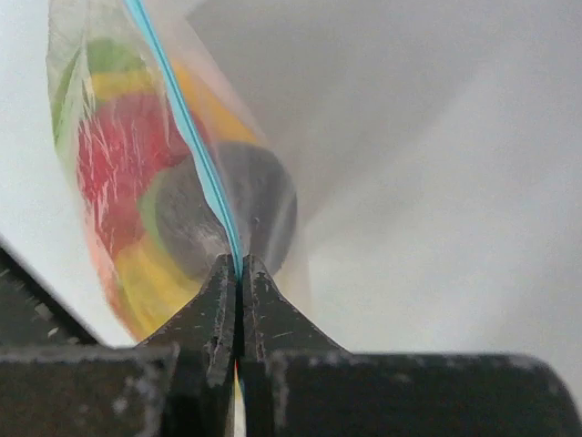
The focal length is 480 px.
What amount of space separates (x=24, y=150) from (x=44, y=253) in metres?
0.087

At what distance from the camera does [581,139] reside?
371mm

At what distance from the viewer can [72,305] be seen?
366mm

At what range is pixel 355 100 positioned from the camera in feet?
1.219

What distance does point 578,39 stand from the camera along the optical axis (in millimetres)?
374

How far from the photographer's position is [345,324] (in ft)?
1.200

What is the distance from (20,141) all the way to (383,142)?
0.956 ft

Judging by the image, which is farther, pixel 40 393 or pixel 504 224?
pixel 504 224

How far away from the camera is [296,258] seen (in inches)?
14.48

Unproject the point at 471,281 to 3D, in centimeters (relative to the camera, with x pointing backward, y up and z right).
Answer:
(-36.7, -4.6, 13.2)

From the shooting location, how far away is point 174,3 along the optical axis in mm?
374

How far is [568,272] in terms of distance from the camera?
368 millimetres

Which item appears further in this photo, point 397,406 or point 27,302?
point 27,302

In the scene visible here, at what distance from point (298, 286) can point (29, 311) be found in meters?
0.216

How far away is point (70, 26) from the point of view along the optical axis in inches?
13.81

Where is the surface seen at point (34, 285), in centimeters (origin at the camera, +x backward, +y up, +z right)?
(-36.6, -5.4, -20.7)

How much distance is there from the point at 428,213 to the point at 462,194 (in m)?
0.029

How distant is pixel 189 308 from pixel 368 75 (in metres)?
0.314

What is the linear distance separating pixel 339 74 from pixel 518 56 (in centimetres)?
13.3

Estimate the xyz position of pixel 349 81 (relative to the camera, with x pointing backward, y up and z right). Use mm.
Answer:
(-372, 106, 44)

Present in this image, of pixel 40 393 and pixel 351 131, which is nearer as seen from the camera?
pixel 40 393
